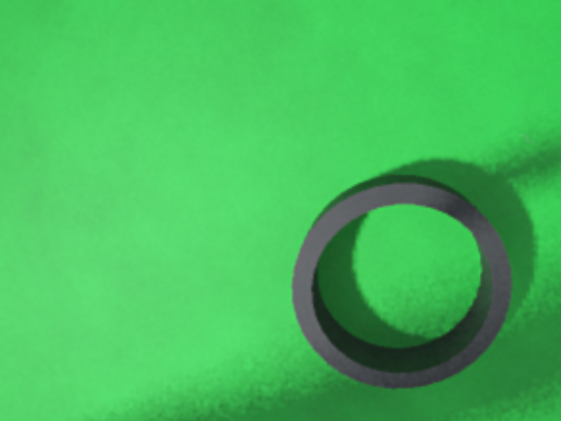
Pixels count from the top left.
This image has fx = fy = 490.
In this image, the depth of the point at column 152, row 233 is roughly 23.4 cm.
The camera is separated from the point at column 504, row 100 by 19.2 cm.
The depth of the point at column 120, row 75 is 22.0 cm.
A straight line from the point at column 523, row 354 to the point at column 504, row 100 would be 12.5 cm long.
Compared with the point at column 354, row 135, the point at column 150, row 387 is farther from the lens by 4.9 cm.
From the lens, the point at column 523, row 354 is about 21.5 cm away.
